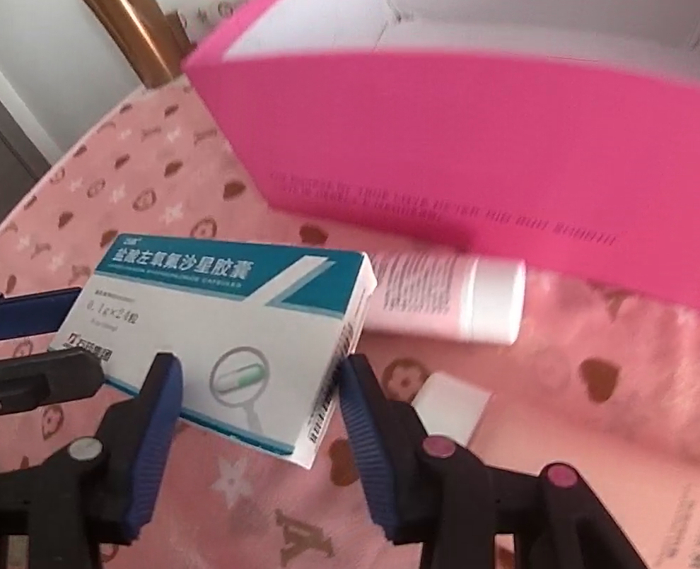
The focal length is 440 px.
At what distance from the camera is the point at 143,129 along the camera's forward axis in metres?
0.374

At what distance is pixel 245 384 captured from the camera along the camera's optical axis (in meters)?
0.117

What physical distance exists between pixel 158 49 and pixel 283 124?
356mm

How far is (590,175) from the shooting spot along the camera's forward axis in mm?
132

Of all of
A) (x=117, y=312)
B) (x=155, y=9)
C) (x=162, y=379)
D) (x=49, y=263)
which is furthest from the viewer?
(x=155, y=9)

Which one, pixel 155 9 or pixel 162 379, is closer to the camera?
pixel 162 379

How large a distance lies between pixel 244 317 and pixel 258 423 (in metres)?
0.033

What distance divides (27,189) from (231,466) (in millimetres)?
1433

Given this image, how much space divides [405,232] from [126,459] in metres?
0.172

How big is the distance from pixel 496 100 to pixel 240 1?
16.54 inches

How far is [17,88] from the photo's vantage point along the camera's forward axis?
93.7 centimetres

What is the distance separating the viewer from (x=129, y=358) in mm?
132

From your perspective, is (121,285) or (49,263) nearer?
(121,285)

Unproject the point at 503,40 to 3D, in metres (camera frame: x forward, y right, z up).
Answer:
(0.291, 0.131, 0.186)

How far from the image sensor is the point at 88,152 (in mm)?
378

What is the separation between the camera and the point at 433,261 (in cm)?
17.1

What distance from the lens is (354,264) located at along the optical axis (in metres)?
0.129

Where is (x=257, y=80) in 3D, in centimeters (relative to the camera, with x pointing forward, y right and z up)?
(16.5, -3.6, 8.5)

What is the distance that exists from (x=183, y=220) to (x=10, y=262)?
0.195 metres

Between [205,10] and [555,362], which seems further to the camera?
[205,10]

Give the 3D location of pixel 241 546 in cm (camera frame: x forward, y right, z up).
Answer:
(14.7, -3.7, -10.5)

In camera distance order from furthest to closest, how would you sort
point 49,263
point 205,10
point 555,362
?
point 205,10 > point 49,263 > point 555,362

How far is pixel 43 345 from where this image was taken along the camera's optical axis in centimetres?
23.6
